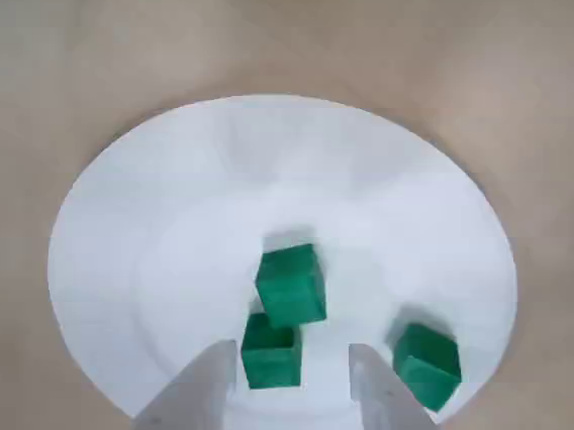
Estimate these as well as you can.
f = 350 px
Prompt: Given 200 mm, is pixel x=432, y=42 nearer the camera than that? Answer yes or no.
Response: yes

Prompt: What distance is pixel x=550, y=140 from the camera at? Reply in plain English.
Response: About 131 mm from the camera.

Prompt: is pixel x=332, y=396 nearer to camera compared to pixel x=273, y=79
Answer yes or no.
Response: no

